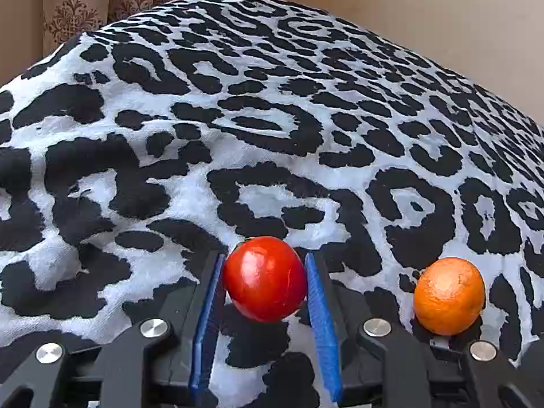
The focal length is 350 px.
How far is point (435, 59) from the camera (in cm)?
105.5
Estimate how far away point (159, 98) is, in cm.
21.7
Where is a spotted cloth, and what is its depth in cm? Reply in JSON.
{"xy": [190, 127], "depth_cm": 19.2}
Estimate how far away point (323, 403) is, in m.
0.120
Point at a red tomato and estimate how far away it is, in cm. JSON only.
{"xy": [263, 272], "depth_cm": 11.1}
